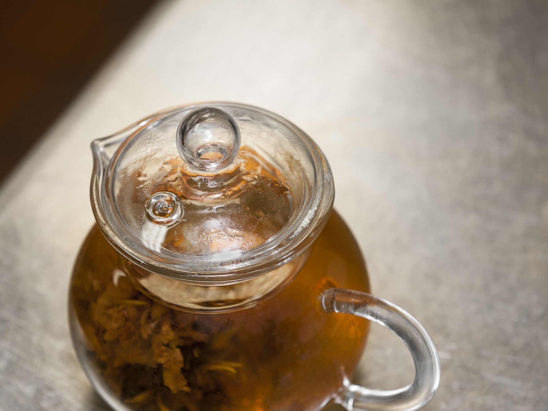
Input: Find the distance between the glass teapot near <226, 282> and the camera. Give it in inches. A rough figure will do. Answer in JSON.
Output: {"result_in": 11}
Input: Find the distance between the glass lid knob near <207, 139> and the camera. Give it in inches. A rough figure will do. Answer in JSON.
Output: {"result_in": 11}
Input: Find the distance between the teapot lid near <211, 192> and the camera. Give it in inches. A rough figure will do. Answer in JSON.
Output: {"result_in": 11}
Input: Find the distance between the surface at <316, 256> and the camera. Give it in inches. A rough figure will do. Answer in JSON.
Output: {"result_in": 12}
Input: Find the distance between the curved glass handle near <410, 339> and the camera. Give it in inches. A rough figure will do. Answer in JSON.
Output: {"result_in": 12}
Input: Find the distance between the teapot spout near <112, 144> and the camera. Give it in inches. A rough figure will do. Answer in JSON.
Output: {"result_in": 13}
